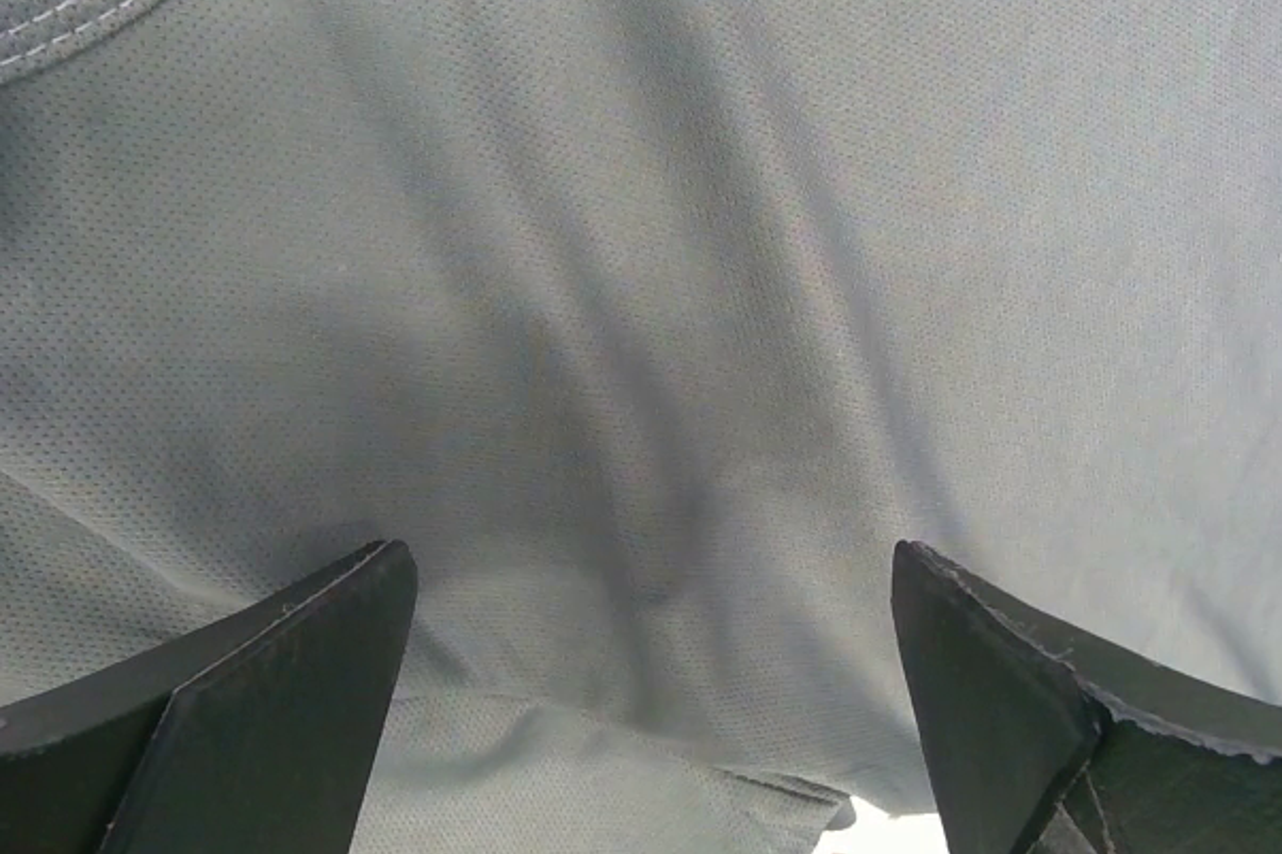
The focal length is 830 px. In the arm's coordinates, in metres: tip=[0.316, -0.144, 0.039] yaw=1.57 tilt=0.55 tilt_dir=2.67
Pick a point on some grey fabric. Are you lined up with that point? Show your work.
Grey fabric: pixel (650, 260)
Spot straight below the gripper: (616, 490)
Offset right in the picture ≈ 0.007 m
Offset up in the picture ≈ 0.048 m
Picture right, in the arm's axes = (cos(yaw), sin(yaw)) = (cos(1.57), sin(1.57)) = (0.001, 1.000)
Picture up, in the arm's axes = (-sin(yaw), cos(yaw)) = (-1.000, 0.001)
Move = offset right * picture right + offset up * picture up = 0.007 * (0.001, 1.000) + 0.048 * (-1.000, 0.001) = (-0.048, 0.007) m
New position = tip + move = (0.316, -0.144) + (-0.048, 0.007) = (0.268, -0.137) m
Length of the move = sqrt((-0.048)^2 + 0.007^2) = 0.049 m
Lined up (within 0.02 m)? 0.049 >= 0.02, so no
